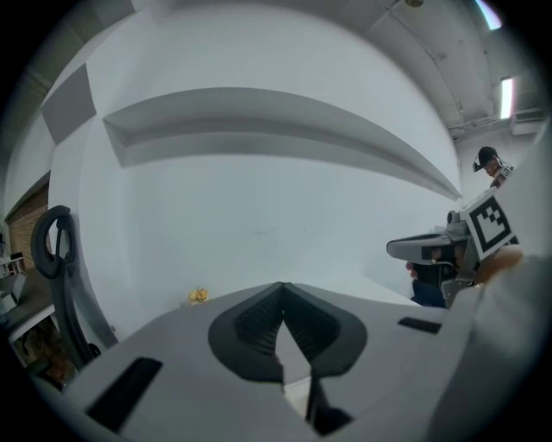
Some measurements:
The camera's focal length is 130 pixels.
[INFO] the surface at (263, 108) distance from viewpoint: 36.2 cm
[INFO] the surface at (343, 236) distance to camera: 56.4 cm
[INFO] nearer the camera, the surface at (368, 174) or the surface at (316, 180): the surface at (316, 180)
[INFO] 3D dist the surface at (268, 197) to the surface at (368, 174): 55.1 cm
